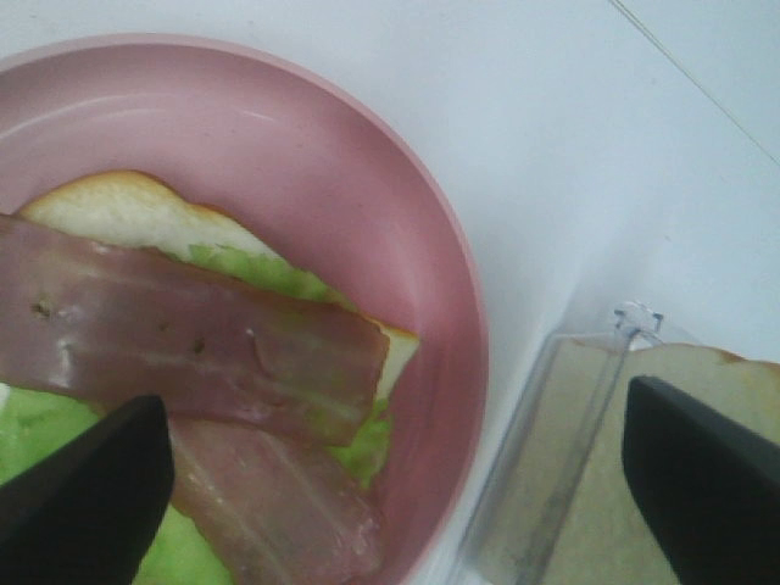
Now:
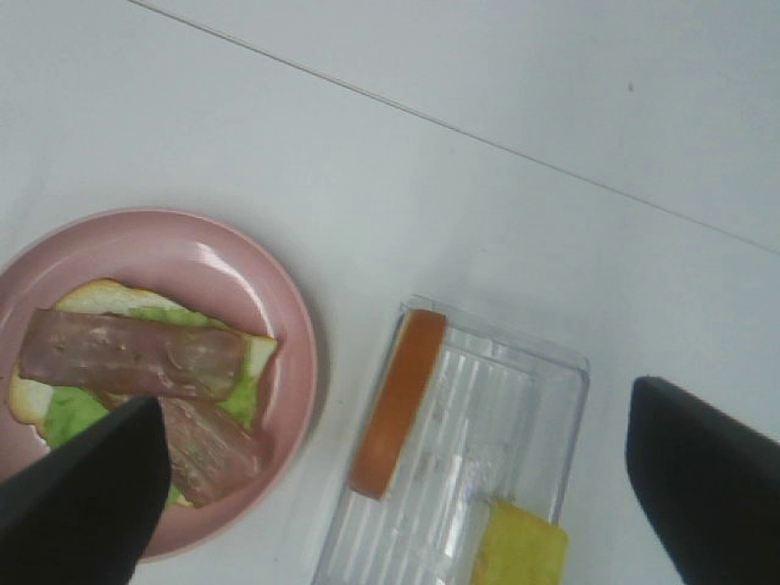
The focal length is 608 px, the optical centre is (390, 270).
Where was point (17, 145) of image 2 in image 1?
out of view
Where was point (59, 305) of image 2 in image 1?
[38, 211]
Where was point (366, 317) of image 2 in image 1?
[518, 309]
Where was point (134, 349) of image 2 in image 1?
[193, 329]
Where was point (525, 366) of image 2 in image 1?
hidden
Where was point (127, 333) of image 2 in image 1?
[182, 295]
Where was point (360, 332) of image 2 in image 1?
[507, 331]
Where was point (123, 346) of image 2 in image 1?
[173, 322]
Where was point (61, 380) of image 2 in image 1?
[42, 379]
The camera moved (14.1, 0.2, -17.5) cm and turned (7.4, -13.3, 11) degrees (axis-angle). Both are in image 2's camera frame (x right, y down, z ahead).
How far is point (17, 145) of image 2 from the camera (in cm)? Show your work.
Match in image 1: out of view, so can't triangulate
Depth ~ 39.9 cm
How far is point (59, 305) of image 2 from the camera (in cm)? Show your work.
Match in image 1: (38, 211)
Lens distortion: small
Without the rotation = (38, 211) rotated by (-7.4, 13.3, -11) degrees = (209, 341)
Disparity in x = 209 - 59 = 150 px
Pixels from centre = 209 - 390 = -181 px
Depth = (focal length * move right - pixels from centre * move ahead) / disparity = (608 * 14.1 - (-181) * (-17.5)) / 150 = (8572.8 - 3167.5) / 150 = 5405.3 / 150 = 36.0 cm
